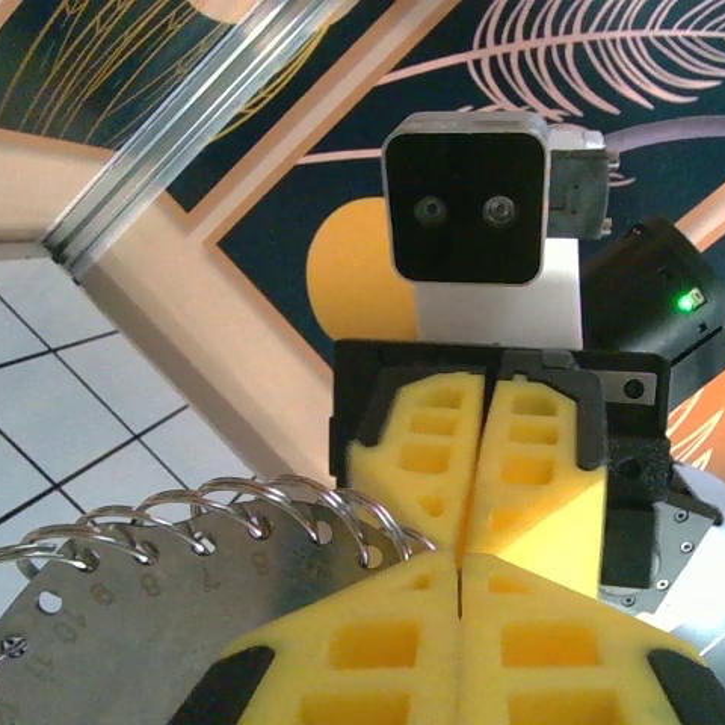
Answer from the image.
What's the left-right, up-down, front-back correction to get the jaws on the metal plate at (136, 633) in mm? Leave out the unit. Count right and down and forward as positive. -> (-59, +21, +7)
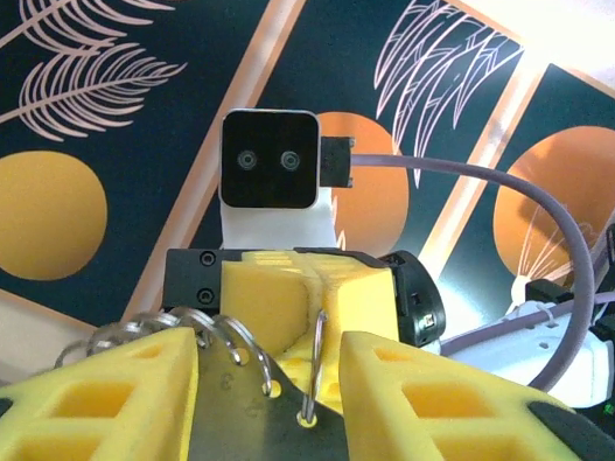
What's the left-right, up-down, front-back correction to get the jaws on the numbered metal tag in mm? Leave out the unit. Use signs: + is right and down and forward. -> (-6, +30, +5)
